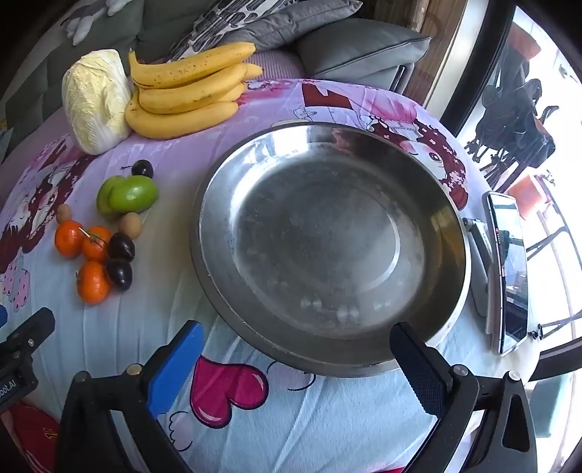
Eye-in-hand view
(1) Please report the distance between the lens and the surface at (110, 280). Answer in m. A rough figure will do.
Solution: It's 0.13 metres away.
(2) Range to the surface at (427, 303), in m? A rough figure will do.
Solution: It's about 0.16 metres away.
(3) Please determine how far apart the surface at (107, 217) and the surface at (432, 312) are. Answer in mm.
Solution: approx 315 millimetres
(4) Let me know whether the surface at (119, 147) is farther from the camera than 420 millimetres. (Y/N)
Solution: N.
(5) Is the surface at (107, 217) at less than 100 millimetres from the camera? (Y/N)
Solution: N.
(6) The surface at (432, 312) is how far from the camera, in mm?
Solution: Close to 146 millimetres.
